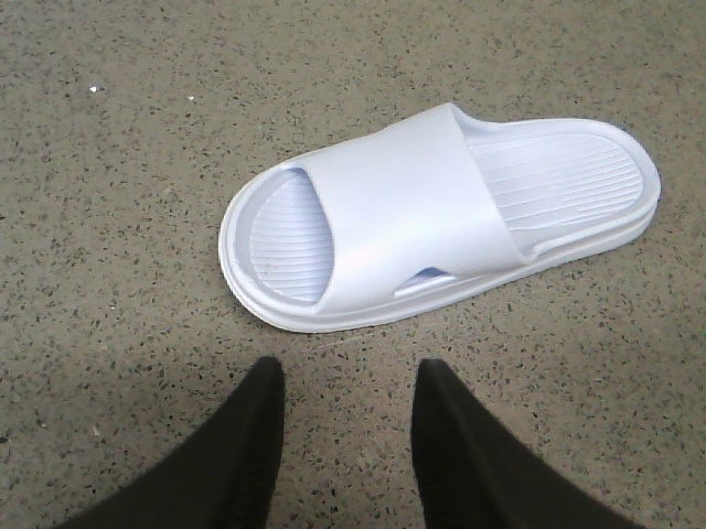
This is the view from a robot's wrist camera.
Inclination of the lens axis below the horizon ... 64 deg
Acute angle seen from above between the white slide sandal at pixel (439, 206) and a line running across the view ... 17 deg
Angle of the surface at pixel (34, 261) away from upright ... 90 deg
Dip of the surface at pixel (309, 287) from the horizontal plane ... 13 deg
